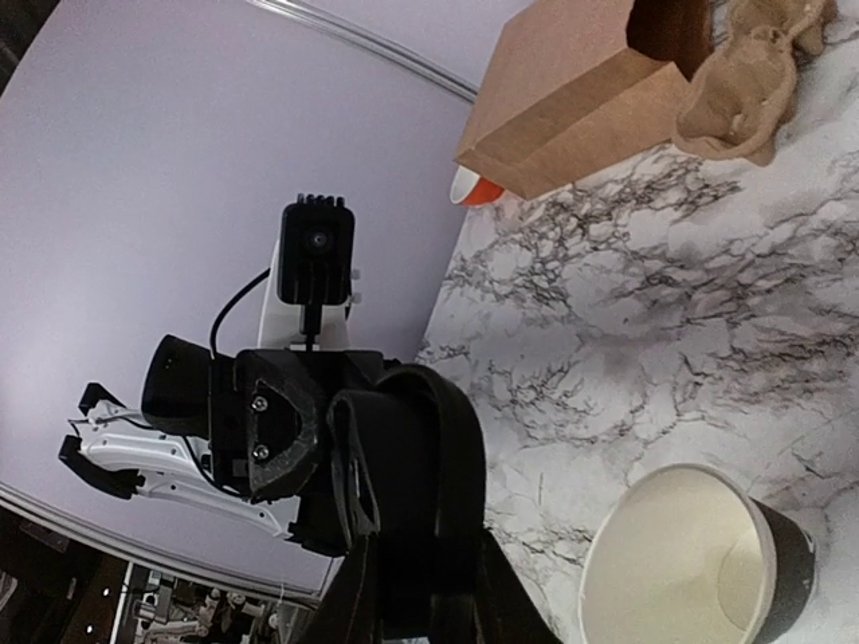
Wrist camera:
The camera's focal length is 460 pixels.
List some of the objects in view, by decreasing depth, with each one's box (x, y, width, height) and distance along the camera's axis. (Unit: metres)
orange paper cup: [450, 166, 53, 41], 0.707 m
brown cardboard box: [456, 0, 255, 199], 0.354 m
white paper cup: [578, 466, 237, 178], 0.175 m

